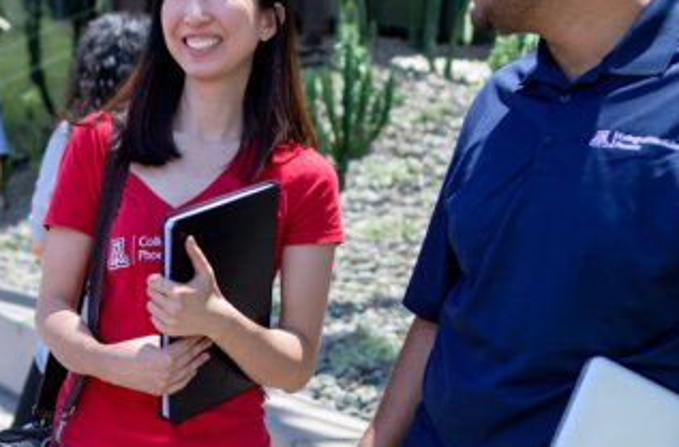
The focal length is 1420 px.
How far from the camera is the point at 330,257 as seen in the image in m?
2.67

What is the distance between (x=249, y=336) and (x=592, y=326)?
65cm

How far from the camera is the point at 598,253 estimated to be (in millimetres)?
1987

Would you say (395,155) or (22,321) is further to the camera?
(395,155)

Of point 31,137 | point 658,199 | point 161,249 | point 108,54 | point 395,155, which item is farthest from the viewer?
point 31,137

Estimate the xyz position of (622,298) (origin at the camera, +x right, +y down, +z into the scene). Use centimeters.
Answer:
(38, 10, 199)

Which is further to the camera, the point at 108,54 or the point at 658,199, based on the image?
the point at 108,54

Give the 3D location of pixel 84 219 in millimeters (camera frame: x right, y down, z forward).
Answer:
(-463, -9, 2557)

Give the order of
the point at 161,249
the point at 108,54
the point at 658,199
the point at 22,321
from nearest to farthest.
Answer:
the point at 658,199 → the point at 161,249 → the point at 108,54 → the point at 22,321

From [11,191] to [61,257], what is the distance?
1112 centimetres

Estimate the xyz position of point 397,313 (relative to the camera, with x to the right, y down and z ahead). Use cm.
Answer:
(30, 48, 759)

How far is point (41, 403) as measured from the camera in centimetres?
266

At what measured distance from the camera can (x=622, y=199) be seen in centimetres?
198

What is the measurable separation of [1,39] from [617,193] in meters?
12.4

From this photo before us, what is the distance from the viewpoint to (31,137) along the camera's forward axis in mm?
13748

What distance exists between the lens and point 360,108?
31.2 ft

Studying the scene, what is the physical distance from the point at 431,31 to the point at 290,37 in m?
11.2

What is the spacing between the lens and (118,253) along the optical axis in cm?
252

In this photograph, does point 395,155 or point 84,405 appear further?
point 395,155

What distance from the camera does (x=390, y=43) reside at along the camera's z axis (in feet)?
51.4

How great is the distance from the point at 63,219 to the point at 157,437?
1.44 feet

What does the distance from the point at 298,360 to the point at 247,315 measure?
0.40 ft

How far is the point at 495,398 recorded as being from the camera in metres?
2.07
